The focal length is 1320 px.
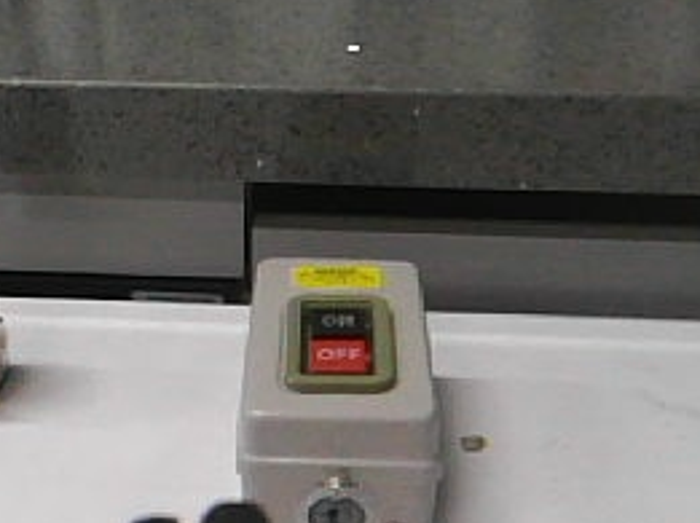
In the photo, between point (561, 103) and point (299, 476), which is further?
point (561, 103)

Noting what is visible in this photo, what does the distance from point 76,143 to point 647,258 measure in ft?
0.74

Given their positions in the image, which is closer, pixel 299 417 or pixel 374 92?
pixel 299 417

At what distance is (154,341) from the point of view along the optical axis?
1.662 feet

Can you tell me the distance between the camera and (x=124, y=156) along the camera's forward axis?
49.9 cm

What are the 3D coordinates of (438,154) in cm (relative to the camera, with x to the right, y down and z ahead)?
(3.2, -4.0, 49.6)

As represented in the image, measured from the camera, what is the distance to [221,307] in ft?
1.75

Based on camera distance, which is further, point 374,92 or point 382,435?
point 374,92

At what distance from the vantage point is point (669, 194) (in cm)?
50.1

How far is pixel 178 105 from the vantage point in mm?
490

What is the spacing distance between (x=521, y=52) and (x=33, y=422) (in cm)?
23.7

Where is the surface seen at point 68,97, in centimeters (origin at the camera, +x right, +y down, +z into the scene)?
(-10.6, -6.2, 48.9)

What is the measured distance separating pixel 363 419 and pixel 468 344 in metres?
0.14

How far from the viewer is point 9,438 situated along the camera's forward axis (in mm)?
444

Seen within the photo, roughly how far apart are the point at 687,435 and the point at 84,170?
0.24 metres

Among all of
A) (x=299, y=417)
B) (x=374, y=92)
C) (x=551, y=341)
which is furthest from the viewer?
(x=551, y=341)

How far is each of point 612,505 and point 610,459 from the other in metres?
0.02

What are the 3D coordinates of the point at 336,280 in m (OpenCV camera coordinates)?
(-0.005, 0.006, 0.447)

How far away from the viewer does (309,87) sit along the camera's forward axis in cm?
48.9

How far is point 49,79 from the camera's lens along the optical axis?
1.616ft

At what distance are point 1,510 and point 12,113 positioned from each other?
0.521ft

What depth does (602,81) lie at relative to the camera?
0.50 metres

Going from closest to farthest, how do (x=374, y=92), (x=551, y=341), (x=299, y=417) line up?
(x=299, y=417) → (x=374, y=92) → (x=551, y=341)
